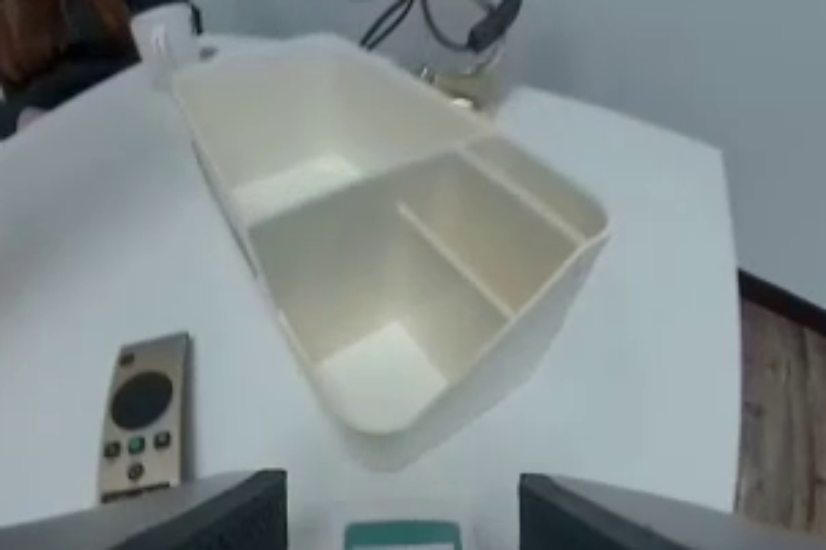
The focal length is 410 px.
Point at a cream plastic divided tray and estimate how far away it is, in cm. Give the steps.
Pixel: (422, 261)
Edges: (262, 283), (527, 150)
Size in pixels = √((527 - 262)² + (283 - 150)²) = 297 px
True size ≈ 12.2 cm
Depth = focal length · true size / size in pixels = 410 · 12.2 / 297 = 16.8 cm
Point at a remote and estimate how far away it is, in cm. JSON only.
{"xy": [149, 387], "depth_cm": 19.3}
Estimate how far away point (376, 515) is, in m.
0.17
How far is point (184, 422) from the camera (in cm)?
18.6
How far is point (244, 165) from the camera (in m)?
0.30
